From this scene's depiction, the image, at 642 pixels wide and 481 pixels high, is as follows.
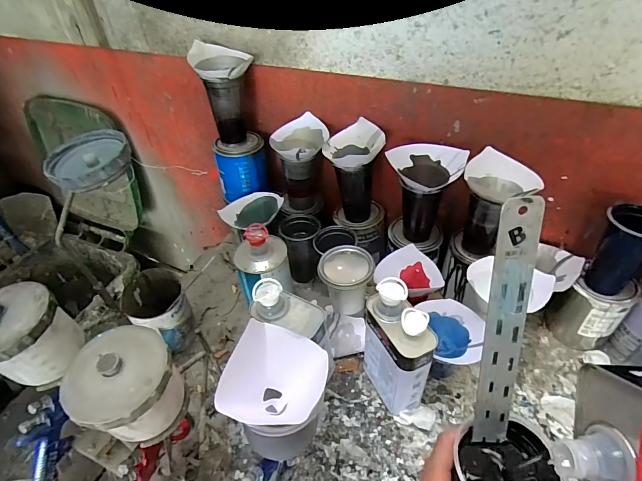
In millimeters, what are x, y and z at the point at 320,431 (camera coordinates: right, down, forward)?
(-1, 307, 594)

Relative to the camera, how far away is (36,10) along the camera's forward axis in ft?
2.779

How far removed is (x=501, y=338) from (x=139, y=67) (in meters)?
0.909

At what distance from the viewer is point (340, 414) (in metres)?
0.622

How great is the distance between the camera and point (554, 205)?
0.659 metres

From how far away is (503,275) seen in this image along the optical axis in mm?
280

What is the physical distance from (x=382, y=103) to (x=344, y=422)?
55.7 centimetres

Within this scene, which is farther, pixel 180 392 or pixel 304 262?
pixel 304 262

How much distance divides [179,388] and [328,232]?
0.422m

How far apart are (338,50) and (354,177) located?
221 mm

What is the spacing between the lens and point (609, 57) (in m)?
0.495

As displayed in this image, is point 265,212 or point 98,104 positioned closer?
point 265,212

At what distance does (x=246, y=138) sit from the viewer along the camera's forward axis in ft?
2.566

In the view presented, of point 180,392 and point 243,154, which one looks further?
point 243,154

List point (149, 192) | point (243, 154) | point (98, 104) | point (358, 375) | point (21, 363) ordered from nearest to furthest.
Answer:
point (21, 363) → point (358, 375) → point (243, 154) → point (98, 104) → point (149, 192)

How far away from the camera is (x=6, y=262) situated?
50.29 inches

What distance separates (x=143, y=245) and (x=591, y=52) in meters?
1.475

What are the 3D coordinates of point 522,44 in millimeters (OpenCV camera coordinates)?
(288, -280, 530)

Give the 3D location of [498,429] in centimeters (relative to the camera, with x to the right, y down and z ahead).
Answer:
(16.0, 17.1, 33.5)

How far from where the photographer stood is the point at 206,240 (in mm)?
1179

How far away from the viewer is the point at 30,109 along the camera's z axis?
1.063 meters

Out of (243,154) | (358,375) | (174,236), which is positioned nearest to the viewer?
(358,375)

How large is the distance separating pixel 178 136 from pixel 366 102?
504 millimetres
